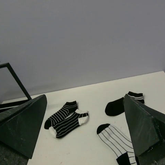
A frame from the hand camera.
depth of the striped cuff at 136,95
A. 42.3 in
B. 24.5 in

B

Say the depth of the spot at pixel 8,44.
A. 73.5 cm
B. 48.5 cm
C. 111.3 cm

A

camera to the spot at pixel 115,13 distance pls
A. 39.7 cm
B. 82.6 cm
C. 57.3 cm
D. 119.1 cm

C

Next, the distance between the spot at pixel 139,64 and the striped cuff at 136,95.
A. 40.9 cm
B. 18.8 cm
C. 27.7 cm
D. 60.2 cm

B

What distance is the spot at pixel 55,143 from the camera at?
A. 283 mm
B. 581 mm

B

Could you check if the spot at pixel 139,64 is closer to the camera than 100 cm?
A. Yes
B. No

A

